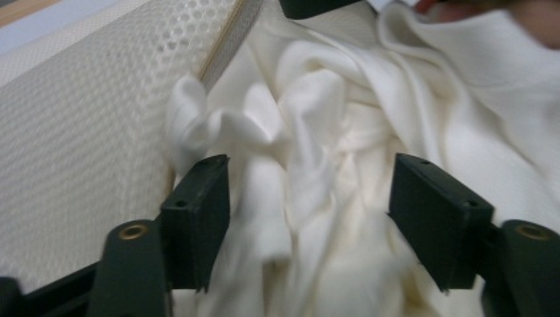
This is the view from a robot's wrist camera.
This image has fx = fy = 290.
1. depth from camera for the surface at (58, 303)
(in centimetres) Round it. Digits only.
6
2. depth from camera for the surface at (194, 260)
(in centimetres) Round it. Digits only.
7
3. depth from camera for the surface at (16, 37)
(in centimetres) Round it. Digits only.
28
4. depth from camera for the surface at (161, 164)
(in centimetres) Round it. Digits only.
11
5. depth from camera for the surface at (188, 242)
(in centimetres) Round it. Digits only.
7
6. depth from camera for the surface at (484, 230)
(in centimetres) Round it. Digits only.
7
